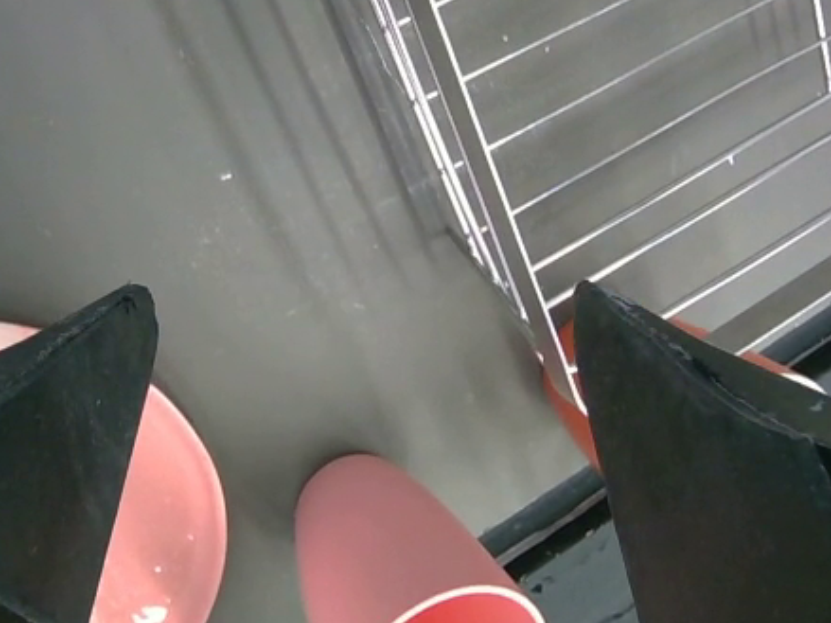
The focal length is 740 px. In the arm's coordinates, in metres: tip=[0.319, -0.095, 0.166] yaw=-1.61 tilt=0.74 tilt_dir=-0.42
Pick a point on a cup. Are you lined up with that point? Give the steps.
Cup: at (413, 567)
Spot straight below the gripper: (241, 188)
Error right in the picture ~ 0.042 m
Error up in the picture ~ -0.120 m
Picture right, in the arm's axes = (cos(yaw), sin(yaw)) = (cos(-1.61), sin(-1.61)) = (-0.039, -0.999)
Picture up, in the arm's axes = (-sin(yaw), cos(yaw)) = (0.999, -0.039)
Move = error right * picture right + error up * picture up = 0.042 * (-0.039, -0.999) + (-0.120) * (0.999, -0.039) = (-0.122, -0.037) m
New position = tip + move = (0.319, -0.095) + (-0.122, -0.037) = (0.197, -0.132) m
Distance to move = sqrt((-0.122)**2 + (-0.037)**2) = 0.127 m
Lined up (within 0.02 m)? 0.127 >= 0.02, so no
